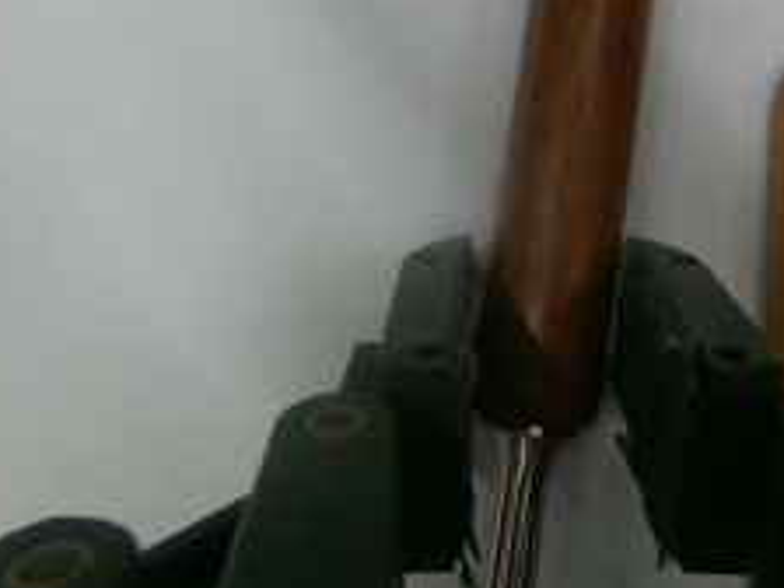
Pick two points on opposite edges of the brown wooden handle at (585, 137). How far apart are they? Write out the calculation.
Actual size ~ 1.4 cm
Edges: (517, 129), (632, 144)
Size in the image = sqrt((632 - 517)**2 + (144 - 129)**2) = 116 px
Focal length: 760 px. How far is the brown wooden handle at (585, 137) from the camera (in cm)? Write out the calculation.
Distance = focal length * actual size / size in the image = 760 * 1.4 / 116 = 9.2 cm
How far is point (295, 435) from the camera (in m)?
0.067
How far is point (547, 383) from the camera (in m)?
0.088
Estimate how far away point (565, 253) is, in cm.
8.9
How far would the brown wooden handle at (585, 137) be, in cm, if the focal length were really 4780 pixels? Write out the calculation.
Distance = focal length * actual size / size in the image = 4780 * 1.4 / 116 = 57.7 cm
